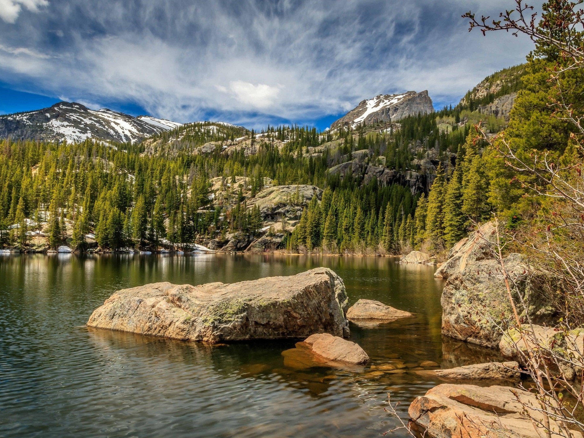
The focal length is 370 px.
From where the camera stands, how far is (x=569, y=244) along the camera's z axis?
1412cm

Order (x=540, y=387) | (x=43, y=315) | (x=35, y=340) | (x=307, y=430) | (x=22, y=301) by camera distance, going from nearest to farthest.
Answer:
(x=540, y=387)
(x=307, y=430)
(x=35, y=340)
(x=43, y=315)
(x=22, y=301)

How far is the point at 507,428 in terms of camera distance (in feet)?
25.7

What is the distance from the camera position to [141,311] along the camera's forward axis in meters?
19.4

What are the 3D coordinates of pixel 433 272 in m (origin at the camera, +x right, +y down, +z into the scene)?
(22.03, 8.38, 58.62)

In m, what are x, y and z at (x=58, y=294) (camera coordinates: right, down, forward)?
(-19.24, 6.24, 30.38)

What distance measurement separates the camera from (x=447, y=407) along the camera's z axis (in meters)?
9.27

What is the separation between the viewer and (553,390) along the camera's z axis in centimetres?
335

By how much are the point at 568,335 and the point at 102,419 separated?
1058 centimetres

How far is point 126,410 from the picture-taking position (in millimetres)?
10313

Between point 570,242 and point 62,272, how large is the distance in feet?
174

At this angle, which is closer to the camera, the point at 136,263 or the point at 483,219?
the point at 483,219

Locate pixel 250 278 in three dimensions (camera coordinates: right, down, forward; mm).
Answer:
(-5082, 7293, 45491)

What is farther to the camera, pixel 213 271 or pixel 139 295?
pixel 213 271

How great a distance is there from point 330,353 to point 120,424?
27.2ft

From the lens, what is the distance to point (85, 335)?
18.6m

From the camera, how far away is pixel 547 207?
58.3ft

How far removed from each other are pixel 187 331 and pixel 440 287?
2926 centimetres

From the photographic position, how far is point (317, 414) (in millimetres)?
10134

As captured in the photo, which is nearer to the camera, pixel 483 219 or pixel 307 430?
pixel 307 430

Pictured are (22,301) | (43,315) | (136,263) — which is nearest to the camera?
(43,315)

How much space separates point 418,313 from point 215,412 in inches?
736

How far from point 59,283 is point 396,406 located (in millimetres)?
37600
